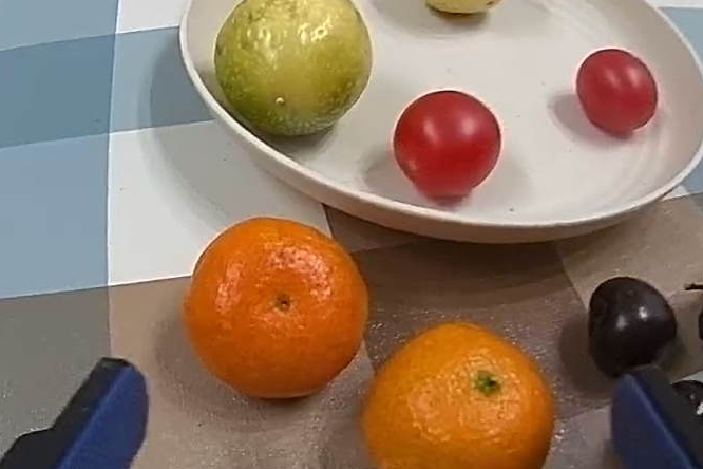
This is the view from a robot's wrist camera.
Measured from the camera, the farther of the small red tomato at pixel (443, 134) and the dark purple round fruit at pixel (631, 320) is the small red tomato.
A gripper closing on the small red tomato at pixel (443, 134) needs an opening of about 1.3 in.
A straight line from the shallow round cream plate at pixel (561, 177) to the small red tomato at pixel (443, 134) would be 2.5 in long.
